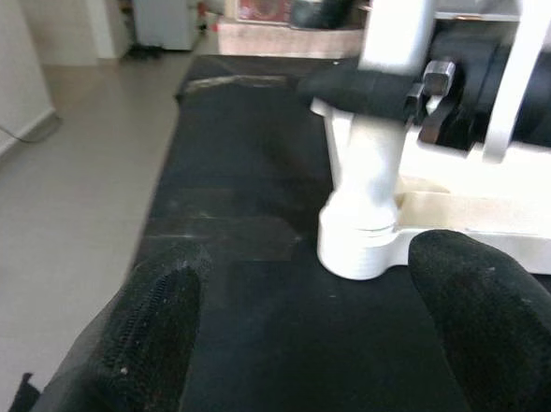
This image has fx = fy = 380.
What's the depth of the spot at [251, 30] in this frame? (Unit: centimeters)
118.7 cm
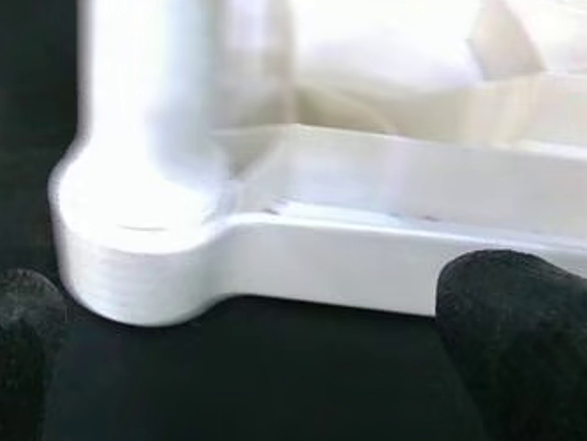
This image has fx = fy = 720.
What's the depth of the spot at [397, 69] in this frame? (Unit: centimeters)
37.7 cm
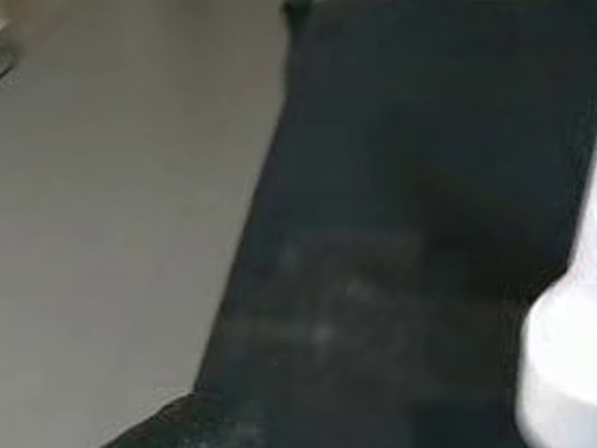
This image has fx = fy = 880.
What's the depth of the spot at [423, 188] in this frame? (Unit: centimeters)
41.9 cm
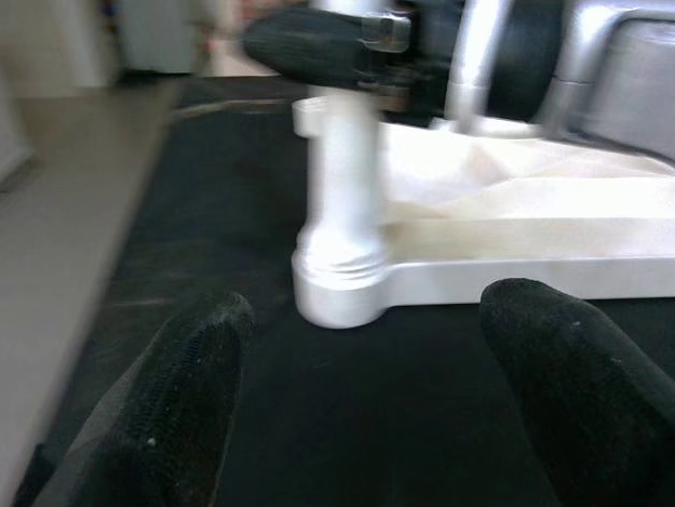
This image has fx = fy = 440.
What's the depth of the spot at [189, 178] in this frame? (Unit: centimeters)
46.1 cm
